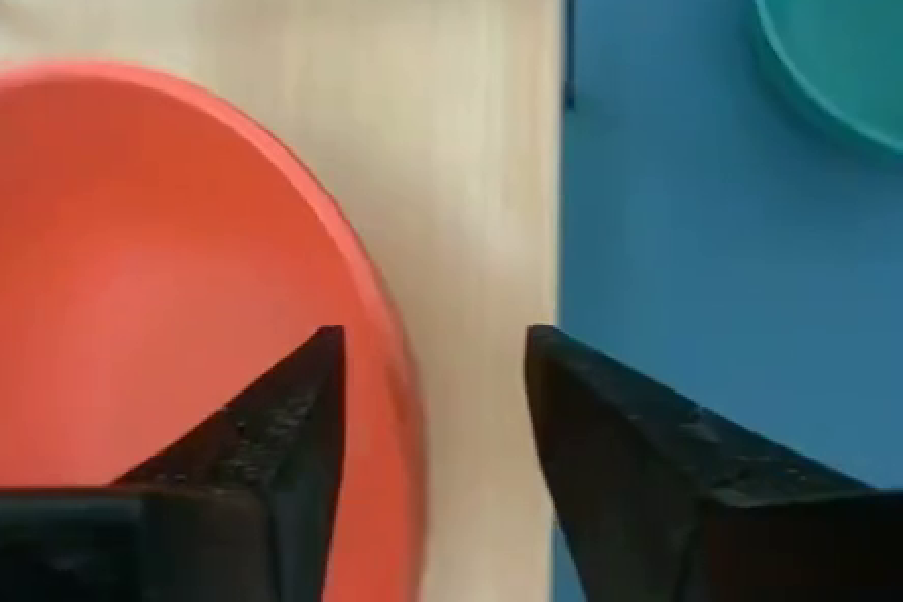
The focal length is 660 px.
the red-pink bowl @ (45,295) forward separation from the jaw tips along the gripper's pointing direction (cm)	5
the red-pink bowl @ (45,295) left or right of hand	left
